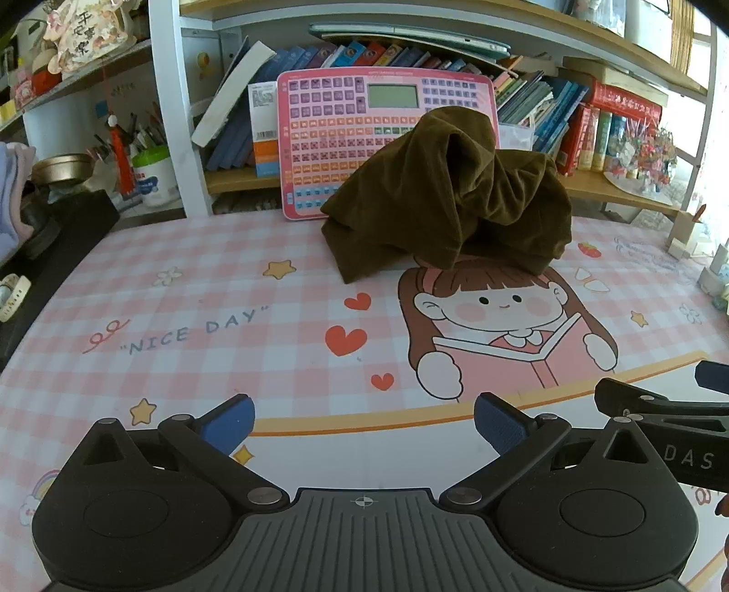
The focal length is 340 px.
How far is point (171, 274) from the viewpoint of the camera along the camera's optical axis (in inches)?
13.76

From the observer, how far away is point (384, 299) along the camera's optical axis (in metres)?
0.311

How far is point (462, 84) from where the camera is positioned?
0.394m

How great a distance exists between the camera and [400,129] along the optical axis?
1.332 feet

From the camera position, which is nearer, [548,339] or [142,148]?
[548,339]

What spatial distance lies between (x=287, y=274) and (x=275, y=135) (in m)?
0.223

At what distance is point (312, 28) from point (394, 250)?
34.7cm

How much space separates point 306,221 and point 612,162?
0.561 metres

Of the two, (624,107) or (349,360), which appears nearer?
(349,360)

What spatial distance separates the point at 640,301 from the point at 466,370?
0.861 feet

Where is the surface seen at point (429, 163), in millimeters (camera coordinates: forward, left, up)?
(217, -44, 104)

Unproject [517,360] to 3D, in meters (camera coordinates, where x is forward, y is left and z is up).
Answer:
(0.254, -0.122, -0.037)

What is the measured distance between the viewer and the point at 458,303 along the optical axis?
0.305 m

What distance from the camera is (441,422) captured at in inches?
8.54

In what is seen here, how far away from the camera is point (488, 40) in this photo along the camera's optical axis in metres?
0.325

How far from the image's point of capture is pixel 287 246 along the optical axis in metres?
0.383

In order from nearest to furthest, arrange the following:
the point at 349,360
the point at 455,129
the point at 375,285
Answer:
the point at 455,129 < the point at 349,360 < the point at 375,285

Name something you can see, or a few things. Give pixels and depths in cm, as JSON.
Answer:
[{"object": "pink toy keyboard", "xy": [342, 132], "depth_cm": 39.9}, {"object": "tabletop", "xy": [182, 318], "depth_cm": 29.3}, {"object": "brown garment", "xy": [449, 200], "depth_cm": 23.2}]
